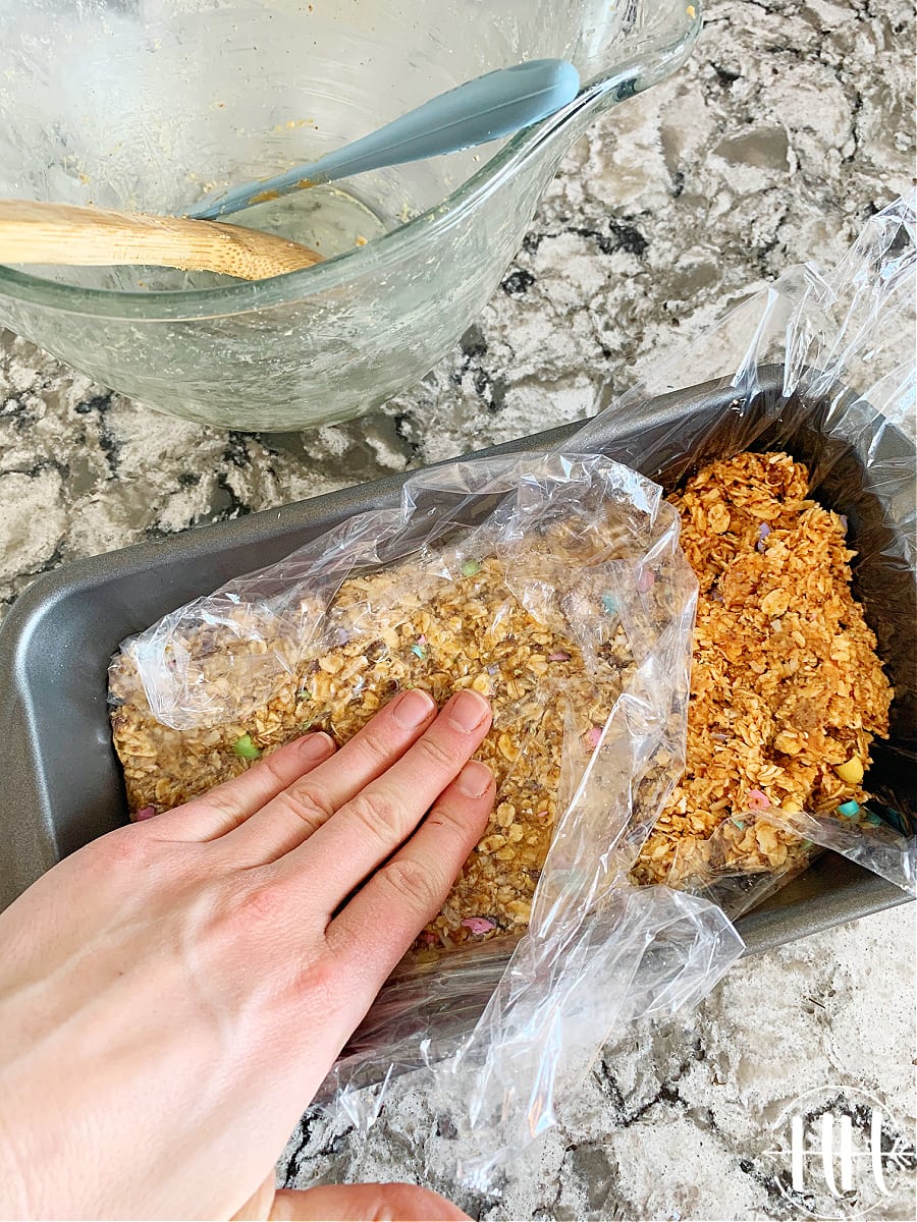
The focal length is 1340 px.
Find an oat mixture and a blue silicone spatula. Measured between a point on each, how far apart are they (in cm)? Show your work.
Oat mixture: at (569, 685), depth ≈ 40.0 cm
Blue silicone spatula: at (422, 129), depth ≈ 35.1 cm
Gap across the image ≈ 15.4 cm
Depth gap = 40.0 - 35.1 = 4.9 cm
Straight-line distance = sqrt(gap across the image^2 + depth gap^2) = sqrt(15.4^2 + 4.9^2) = 16.2 cm
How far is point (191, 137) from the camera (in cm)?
44.9
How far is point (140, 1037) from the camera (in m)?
0.335
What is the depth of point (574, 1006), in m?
0.364
